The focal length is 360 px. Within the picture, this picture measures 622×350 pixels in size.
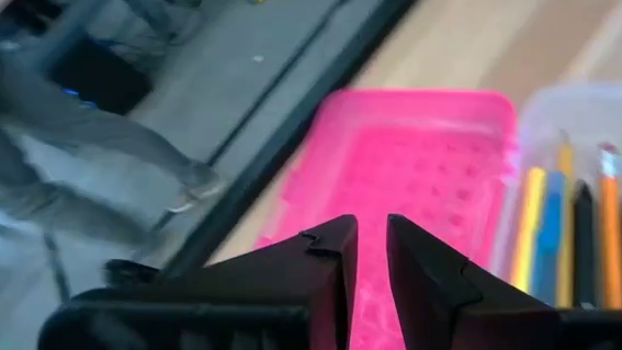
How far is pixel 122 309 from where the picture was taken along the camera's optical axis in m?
0.036

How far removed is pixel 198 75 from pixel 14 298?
161.1cm

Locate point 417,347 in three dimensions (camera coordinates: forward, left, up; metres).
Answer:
(0.077, -0.023, -0.038)

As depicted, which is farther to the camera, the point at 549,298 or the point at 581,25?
the point at 581,25

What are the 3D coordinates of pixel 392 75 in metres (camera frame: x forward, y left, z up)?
(0.293, -0.068, 0.084)

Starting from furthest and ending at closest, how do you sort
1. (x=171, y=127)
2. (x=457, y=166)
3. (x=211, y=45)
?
1. (x=211, y=45)
2. (x=171, y=127)
3. (x=457, y=166)

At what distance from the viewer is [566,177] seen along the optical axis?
183 millimetres

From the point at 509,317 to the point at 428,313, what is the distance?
0.026 meters

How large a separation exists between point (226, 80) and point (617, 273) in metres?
2.126

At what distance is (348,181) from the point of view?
26.1cm

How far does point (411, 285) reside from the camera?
0.079 metres

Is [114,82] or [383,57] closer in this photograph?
[383,57]

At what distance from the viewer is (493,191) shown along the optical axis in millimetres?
209

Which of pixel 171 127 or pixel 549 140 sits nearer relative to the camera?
pixel 549 140

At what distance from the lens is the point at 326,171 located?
26.5cm

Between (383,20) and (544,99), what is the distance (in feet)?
0.570

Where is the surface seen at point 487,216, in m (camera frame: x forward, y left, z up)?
(0.204, -0.104, -0.025)

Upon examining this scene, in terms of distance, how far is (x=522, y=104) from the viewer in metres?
0.226

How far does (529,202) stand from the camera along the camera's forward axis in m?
0.184

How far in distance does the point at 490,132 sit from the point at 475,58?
71 mm

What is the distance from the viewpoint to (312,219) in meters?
0.258

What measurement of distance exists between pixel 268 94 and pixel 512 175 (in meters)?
1.760

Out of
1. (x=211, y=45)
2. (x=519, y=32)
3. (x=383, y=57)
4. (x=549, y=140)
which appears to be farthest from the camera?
(x=211, y=45)
